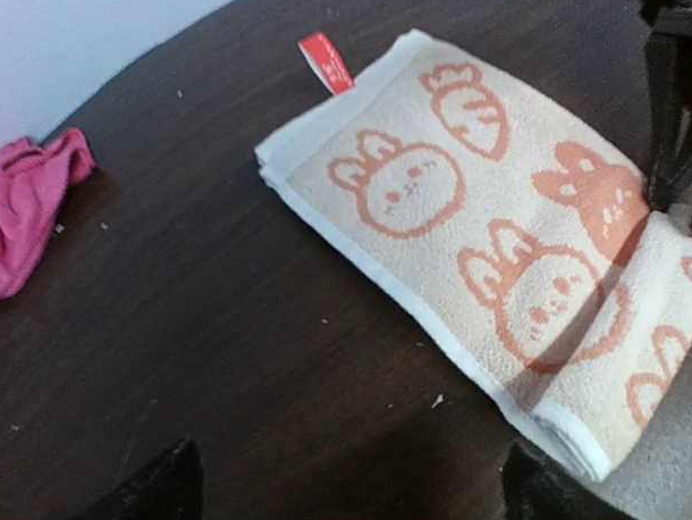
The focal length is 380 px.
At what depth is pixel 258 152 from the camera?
0.187 m

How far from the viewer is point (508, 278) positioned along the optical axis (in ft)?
0.443

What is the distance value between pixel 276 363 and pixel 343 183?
84 mm

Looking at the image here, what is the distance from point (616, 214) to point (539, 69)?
4.87 inches

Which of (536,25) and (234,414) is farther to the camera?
(536,25)

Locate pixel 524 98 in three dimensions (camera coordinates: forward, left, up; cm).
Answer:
(16.5, -8.9, 8.1)

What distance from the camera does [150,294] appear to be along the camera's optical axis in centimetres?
18.0

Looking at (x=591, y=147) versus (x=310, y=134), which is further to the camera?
(x=310, y=134)

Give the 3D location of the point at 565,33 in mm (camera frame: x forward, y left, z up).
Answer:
(220, -164, 171)

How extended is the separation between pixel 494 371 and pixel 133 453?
0.161 metres

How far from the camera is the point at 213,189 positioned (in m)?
0.204

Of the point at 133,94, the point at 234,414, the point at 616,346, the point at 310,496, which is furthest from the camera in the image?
the point at 133,94

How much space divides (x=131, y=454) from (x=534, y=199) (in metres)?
0.215

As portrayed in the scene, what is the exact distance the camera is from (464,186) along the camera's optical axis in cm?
15.5

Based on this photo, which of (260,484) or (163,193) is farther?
(163,193)

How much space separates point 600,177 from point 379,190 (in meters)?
0.102

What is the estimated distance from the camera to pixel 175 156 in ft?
0.745

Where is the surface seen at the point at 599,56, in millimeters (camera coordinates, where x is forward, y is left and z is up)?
(204, -179, 146)

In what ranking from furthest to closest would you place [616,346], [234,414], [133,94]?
[133,94]
[234,414]
[616,346]

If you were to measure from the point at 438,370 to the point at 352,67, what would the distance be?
196 mm

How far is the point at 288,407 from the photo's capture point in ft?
0.467

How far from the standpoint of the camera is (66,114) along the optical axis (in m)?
0.315

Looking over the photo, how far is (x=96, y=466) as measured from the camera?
0.142 metres
